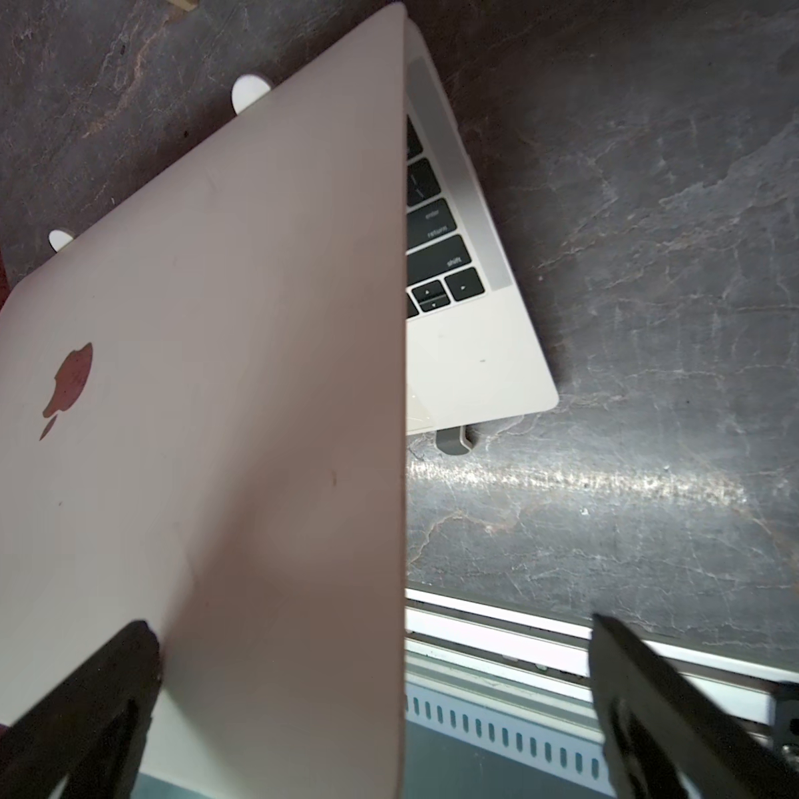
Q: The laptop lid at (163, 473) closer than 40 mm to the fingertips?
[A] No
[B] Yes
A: [A] No
